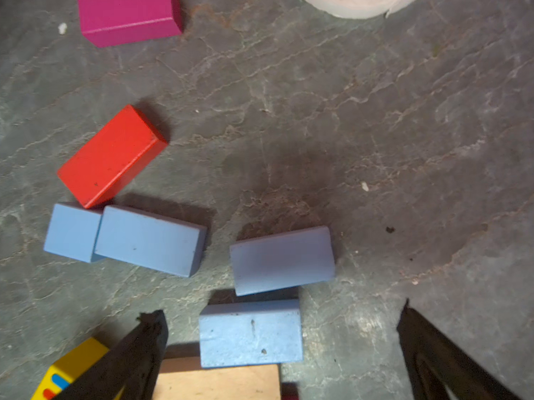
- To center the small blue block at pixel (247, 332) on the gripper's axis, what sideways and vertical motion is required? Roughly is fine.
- 2 cm to the left and 4 cm down in the gripper's own frame.
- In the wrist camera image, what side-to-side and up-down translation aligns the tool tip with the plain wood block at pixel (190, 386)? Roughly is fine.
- Go 5 cm to the left and 7 cm down.
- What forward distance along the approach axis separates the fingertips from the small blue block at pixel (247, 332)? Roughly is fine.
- Estimated 3 cm.
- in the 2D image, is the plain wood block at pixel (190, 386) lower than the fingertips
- Yes.
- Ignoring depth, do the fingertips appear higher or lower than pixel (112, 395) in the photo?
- In the photo, the fingertips appear higher than pixel (112, 395).
